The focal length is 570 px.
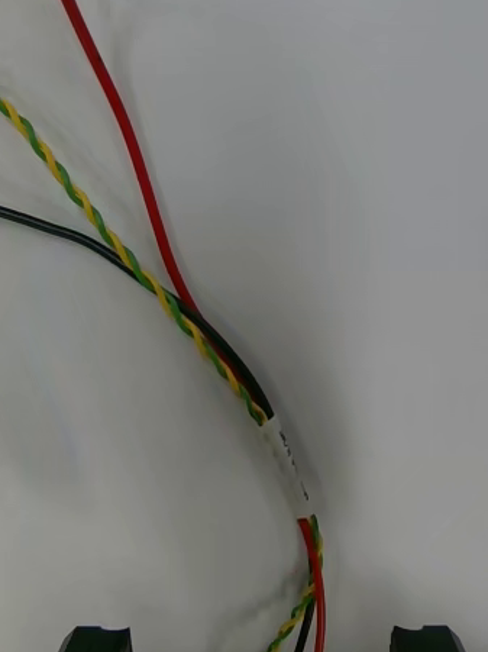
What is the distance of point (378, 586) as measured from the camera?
0.127m

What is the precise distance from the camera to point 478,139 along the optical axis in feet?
0.321

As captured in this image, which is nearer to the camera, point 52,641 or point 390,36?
point 390,36

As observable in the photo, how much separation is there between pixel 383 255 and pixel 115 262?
1.94 inches

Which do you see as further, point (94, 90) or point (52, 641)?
point (52, 641)

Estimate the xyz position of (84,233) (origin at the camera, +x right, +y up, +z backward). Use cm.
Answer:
(-2.9, 1.7, -10.7)

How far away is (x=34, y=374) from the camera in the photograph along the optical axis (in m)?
0.117

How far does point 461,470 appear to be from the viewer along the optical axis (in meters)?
0.117

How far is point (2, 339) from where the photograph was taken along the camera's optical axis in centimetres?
11.5

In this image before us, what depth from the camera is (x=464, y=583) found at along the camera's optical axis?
0.413 feet

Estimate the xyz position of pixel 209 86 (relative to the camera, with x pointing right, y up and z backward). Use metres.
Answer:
(-0.006, 0.040, -0.098)

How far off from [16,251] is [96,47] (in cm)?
3.8

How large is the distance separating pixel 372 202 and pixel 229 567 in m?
0.086

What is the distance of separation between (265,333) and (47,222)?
4.5cm

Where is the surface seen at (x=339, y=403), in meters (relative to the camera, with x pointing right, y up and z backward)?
(0.019, -0.016, -0.114)

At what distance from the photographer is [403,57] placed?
0.312 feet

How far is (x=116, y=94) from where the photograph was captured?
0.099 m

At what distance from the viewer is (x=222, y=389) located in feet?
0.376

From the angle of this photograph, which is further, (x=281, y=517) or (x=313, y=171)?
(x=281, y=517)

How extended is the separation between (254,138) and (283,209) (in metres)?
0.013

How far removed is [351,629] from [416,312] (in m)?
0.080
